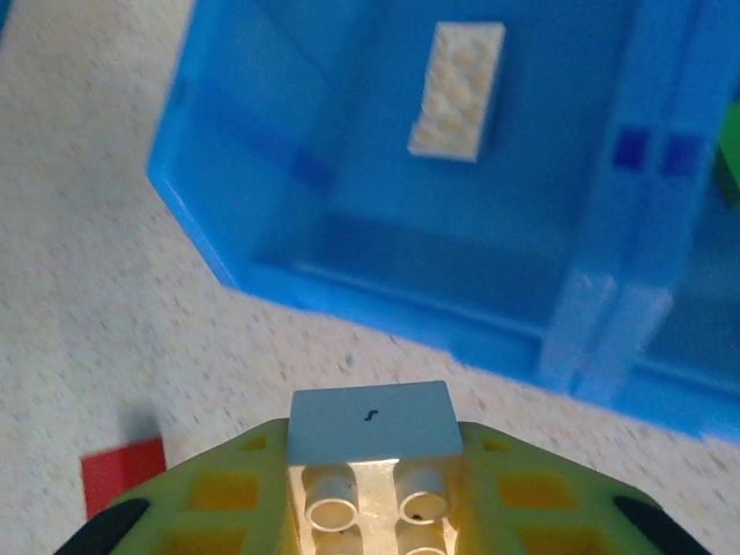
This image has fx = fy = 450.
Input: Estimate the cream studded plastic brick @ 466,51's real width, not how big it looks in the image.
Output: Just about 3.4 centimeters.
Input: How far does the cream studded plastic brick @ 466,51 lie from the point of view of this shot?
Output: 21.1 centimeters or so.
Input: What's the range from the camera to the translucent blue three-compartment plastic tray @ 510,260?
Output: Roughly 21.6 centimeters from the viewpoint.
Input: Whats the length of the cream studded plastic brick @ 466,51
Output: I make the cream studded plastic brick @ 466,51 about 6.4 centimeters.
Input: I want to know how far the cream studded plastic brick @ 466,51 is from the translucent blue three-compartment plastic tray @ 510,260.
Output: Roughly 10.0 centimeters in a straight line.
